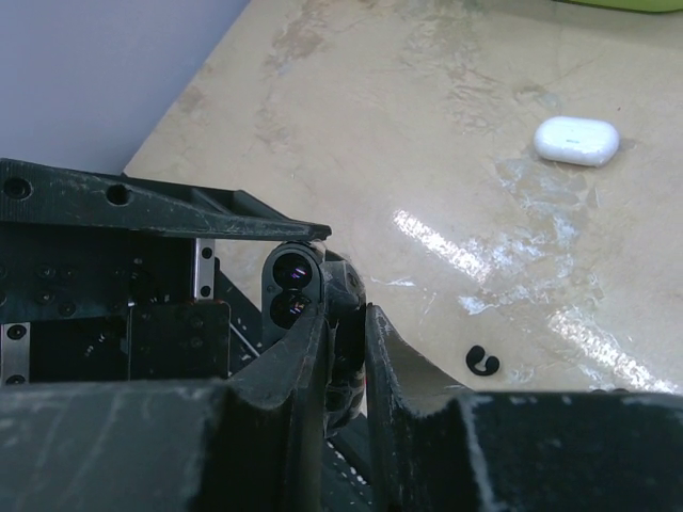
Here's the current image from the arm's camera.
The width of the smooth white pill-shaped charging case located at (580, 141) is 1.5 inches.
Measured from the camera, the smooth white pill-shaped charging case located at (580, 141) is 13.9 inches away.
